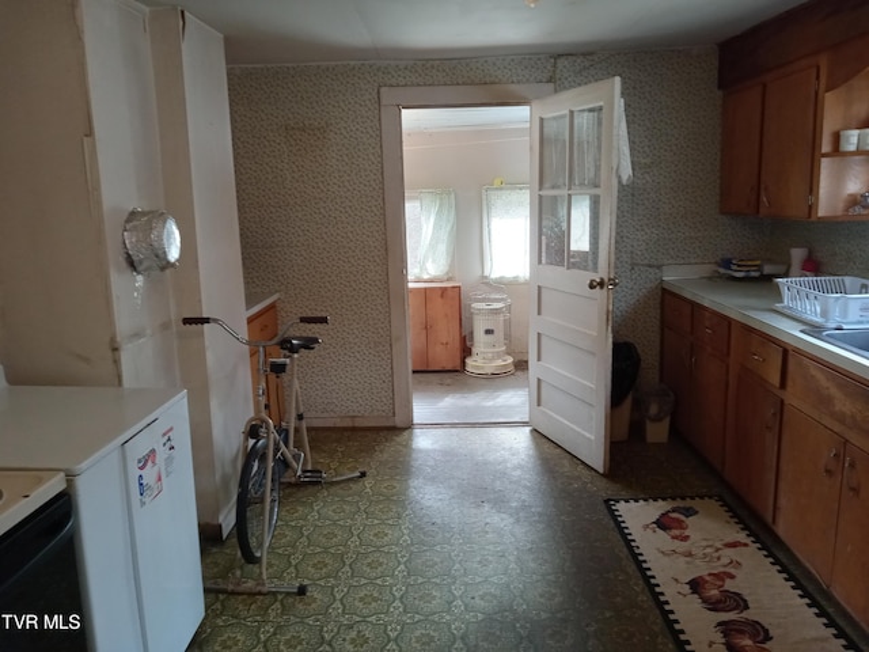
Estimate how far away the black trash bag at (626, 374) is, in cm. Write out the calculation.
Edges: (620, 340), (618, 406)
True size ≈ 37.5 cm
Apparent size = √((620 − 618)² + (406 − 340)²) = 66 px
Focal length ≈ 650 px
Depth = focal length × true size / apparent size = 650 × 37.5 / 66 = 369.3 cm
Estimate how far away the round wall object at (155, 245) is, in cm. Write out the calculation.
Edges: (144, 209), (144, 274)
True size ≈ 22.3 cm
Apparent size = 274 − 209 = 65 px
Depth = focal length × true size / apparent size = 650 × 22.3 / 65 = 223.0 cm
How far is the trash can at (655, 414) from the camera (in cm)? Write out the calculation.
Edges: (659, 384), (659, 443)
True size ≈ 33.3 cm
Apparent size = 443 − 384 = 59 px
Depth = focal length × true size / apparent size = 650 × 33.3 / 59 = 366.9 cm
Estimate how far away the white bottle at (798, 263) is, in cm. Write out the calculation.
Edges: (799, 247), (798, 276)
True size ≈ 15.3 cm
Apparent size = √((799 − 798)² + (276 − 247)²) = 29 px
Depth = focal length × true size / apparent size = 650 × 15.3 / 29 = 342.9 cm
